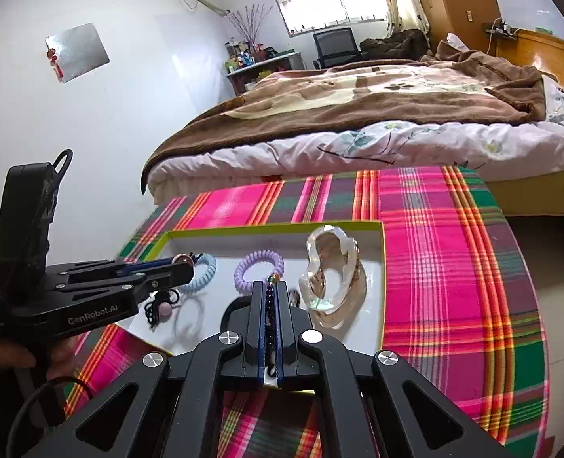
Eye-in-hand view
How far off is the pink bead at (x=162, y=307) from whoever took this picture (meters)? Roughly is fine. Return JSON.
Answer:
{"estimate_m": 0.23}
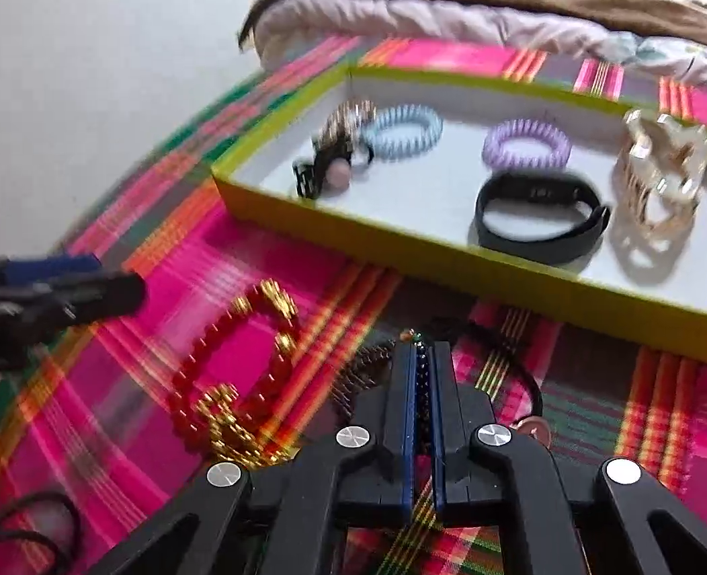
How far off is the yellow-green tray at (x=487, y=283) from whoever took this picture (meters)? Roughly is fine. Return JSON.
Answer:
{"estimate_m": 0.16}
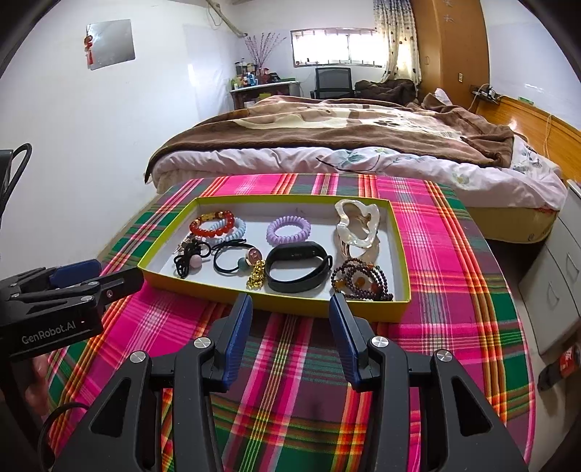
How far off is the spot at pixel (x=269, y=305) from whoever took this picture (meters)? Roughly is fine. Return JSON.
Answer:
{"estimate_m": 0.19}
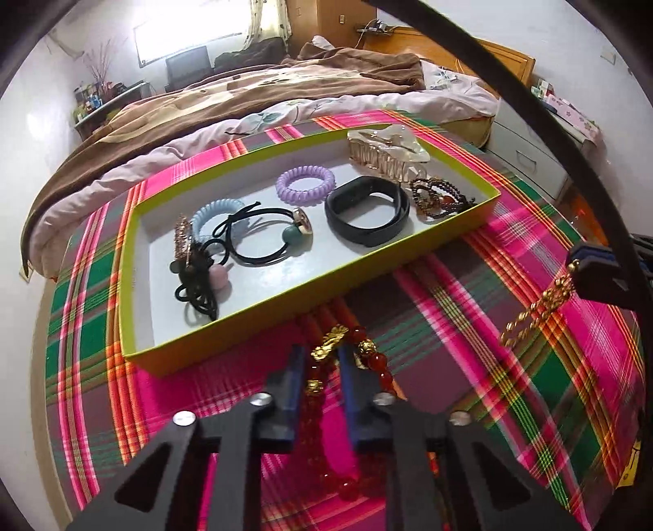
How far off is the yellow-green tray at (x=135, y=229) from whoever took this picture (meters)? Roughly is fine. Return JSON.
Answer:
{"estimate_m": 0.16}
